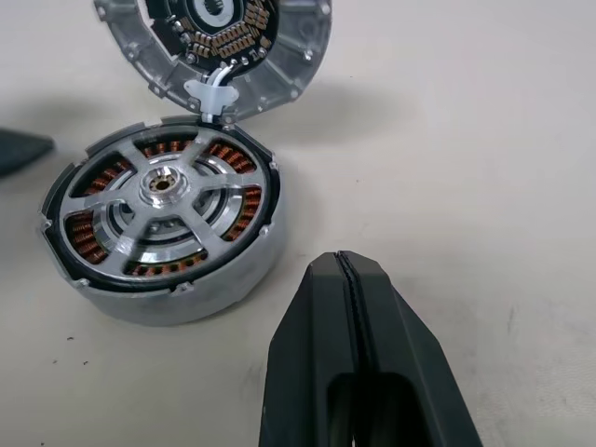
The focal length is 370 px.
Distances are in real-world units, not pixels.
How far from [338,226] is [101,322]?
10.5cm

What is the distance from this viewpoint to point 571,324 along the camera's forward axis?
0.449 feet

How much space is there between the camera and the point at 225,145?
170 millimetres

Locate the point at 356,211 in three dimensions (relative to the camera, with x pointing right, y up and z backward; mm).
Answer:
(29, 6, -172)

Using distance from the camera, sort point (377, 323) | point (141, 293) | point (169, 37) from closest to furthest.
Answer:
point (377, 323) → point (141, 293) → point (169, 37)

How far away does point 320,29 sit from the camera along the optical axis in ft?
0.47

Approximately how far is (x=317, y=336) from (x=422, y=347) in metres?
0.02

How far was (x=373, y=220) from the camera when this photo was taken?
16.9cm

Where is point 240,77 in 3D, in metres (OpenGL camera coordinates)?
(-0.023, 0.064, -0.161)

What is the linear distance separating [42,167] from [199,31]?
112 millimetres

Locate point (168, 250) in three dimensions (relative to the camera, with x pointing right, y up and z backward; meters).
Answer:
(-0.046, -0.010, -0.135)

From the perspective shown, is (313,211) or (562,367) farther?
(313,211)

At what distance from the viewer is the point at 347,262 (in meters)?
0.09

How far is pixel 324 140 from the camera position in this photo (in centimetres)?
19.9

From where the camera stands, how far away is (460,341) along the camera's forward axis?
0.438ft

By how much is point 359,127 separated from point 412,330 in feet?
0.51

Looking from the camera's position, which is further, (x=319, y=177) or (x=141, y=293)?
(x=319, y=177)

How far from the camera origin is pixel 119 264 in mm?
130

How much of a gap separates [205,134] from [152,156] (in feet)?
0.08

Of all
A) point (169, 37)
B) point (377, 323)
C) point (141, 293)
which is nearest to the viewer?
point (377, 323)

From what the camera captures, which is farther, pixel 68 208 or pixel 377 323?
pixel 68 208

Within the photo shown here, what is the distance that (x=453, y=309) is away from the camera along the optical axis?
14.1 centimetres

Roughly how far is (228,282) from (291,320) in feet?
0.21
